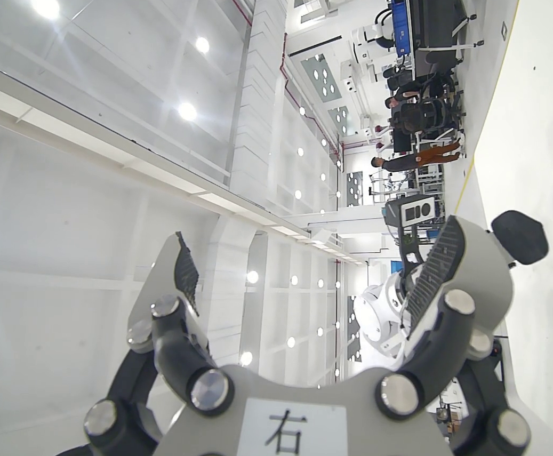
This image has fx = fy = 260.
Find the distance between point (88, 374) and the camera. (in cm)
I'd say 320.5cm.
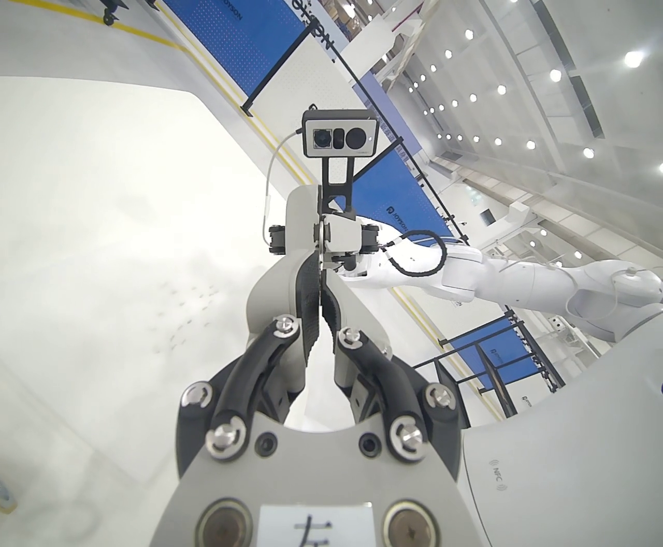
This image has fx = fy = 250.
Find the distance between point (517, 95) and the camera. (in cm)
I'd say 378.3cm.
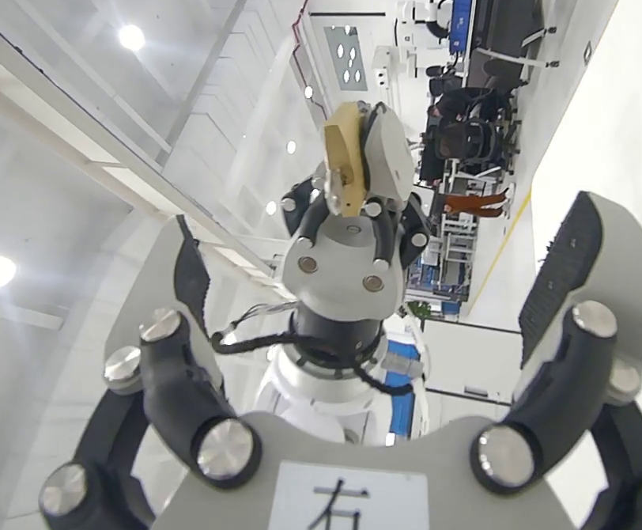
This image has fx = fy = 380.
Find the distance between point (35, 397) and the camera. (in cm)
I'd say 312.7cm.
